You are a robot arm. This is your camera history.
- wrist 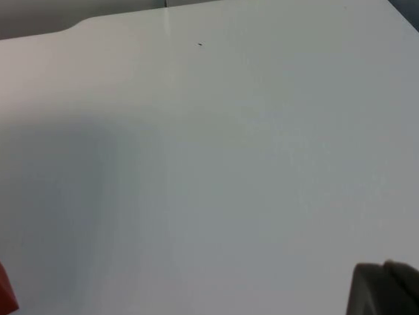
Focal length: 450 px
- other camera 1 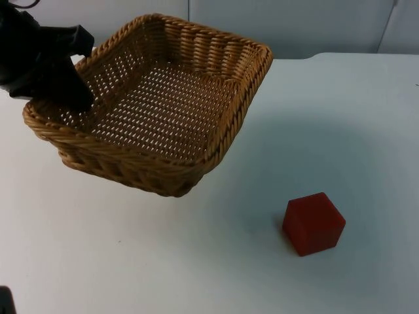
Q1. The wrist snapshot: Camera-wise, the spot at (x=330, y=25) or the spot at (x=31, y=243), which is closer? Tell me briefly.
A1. The spot at (x=31, y=243).

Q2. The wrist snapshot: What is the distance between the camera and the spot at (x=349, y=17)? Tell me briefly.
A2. Estimated at 71.9 centimeters.

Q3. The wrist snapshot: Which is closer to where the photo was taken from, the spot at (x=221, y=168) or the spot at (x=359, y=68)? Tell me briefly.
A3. Looks like the spot at (x=221, y=168).

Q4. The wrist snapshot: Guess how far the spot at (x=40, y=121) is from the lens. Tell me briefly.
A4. Maybe 56.9 centimeters.

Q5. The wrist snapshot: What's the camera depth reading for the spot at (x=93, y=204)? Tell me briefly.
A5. About 47.9 centimeters from the camera.

